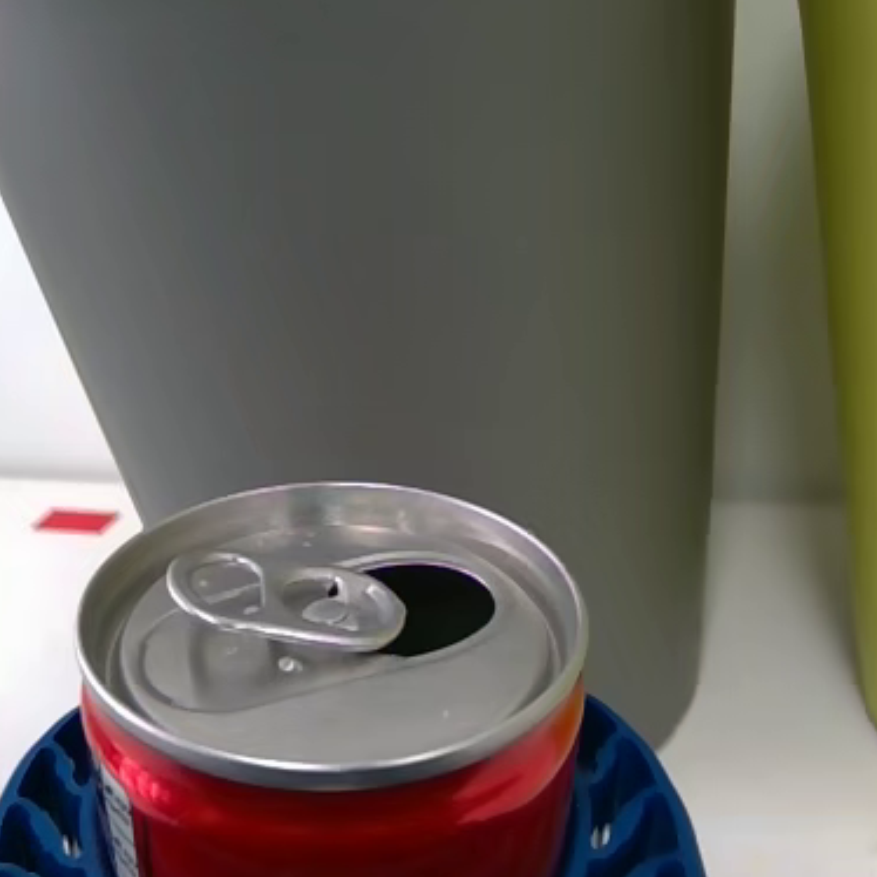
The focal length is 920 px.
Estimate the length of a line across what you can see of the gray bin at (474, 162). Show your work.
Physical size ≈ 16.4 cm
Opposite edges: (20, 229), (720, 268)
Apparent size = √((720 - 20)² + (268 - 229)²) = 701 px
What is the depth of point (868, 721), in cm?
25.0
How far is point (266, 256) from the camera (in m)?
0.175
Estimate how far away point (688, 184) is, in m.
0.194
